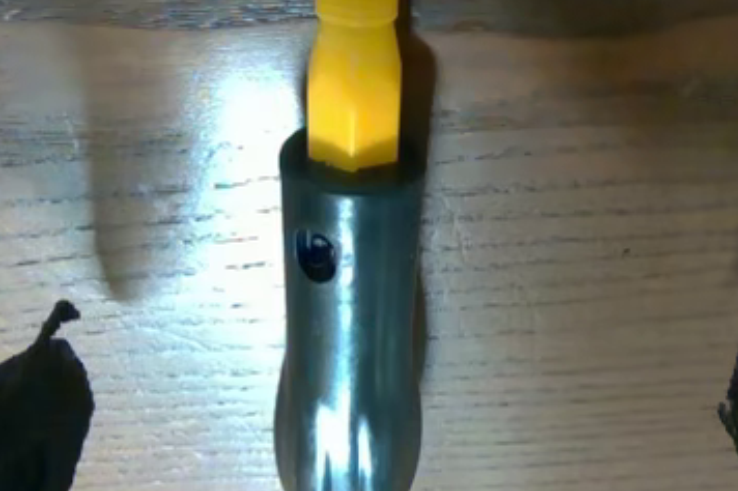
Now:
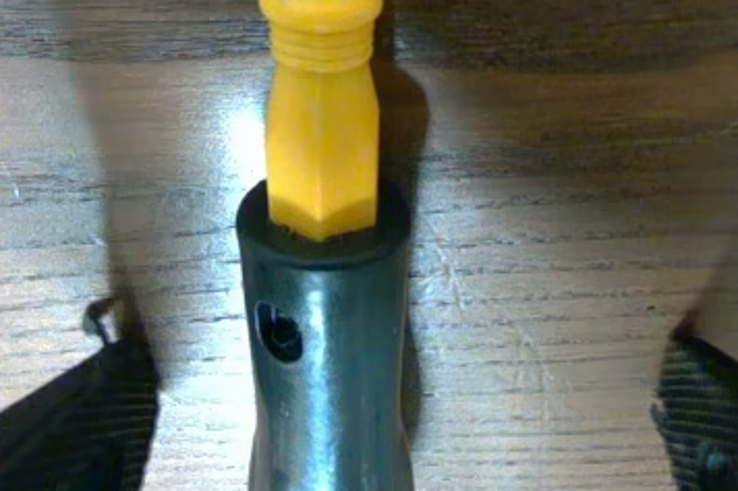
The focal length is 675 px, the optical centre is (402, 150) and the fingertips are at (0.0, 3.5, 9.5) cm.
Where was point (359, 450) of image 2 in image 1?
[379, 369]
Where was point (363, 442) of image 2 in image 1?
[383, 362]
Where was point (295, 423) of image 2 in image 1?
[325, 339]
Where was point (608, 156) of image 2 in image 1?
[589, 111]
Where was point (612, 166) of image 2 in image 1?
[593, 121]
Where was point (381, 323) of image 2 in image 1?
[401, 247]
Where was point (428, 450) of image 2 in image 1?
[431, 393]
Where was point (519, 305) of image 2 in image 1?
[513, 250]
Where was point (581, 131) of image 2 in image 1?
[566, 89]
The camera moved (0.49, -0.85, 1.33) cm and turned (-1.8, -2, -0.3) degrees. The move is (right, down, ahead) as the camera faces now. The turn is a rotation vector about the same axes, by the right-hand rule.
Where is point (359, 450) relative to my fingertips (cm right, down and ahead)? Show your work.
Match in image 1: (379, 369)
Lens distortion: small
Without the rotation = (379, 369) rotated by (1.8, 2, 0.3) degrees = (402, 346)
Parallax in y = 346 - 450 = -104 px
Pixels from centre = 346 - 150 = 196 px
Depth = (focal length * move down - pixels from centre * move ahead) / parallax = (675 * (-0.85) - 196 * 1.33) / (-104) = (-573.75 - 260.68) / (-104) = -834.43 / (-104) = 8.0 cm
Right of the camera = (x - centre x) * depth / focal length = (359 - 402) * 8.0 / 675 = -0.5 cm
Down from the camera = (y - centre y) * depth / focal length = (450 - 150) * 8.0 / 675 = 3.6 cm
From the fingertips = (right, down, depth) - fingertips = (-0.5, 3.6, 8.0) - (0.0, 3.5, 9.5) = (-0.5, 0.1, -1.5) cm
Between the fingers? yes
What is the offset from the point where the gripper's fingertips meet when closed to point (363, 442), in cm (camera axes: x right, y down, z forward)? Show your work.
Match in image 1: (383, 362)
Lens distortion: small
Without the rotation = (383, 362) rotated by (1.8, 2, 0.3) degrees = (406, 339)
Parallax in y = 339 - 442 = -103 px
Pixels from centre = 339 - 150 = 189 px
Depth = (focal length * move down - pixels from centre * move ahead) / parallax = (675 * (-0.85) - 189 * 1.33) / (-103) = (-573.75 - 251.37) / (-103) = -825.12 / (-103) = 8.0 cm
Right of the camera = (x - centre x) * depth / focal length = (363 - 402) * 8.0 / 675 = -0.5 cm
Down from the camera = (y - centre y) * depth / focal length = (442 - 150) * 8.0 / 675 = 3.5 cm
From the fingertips = (right, down, depth) - fingertips = (-0.5, 3.5, 8.0) - (0.0, 3.5, 9.5) = (-0.5, 0.0, -1.5) cm
Between the fingers? yes
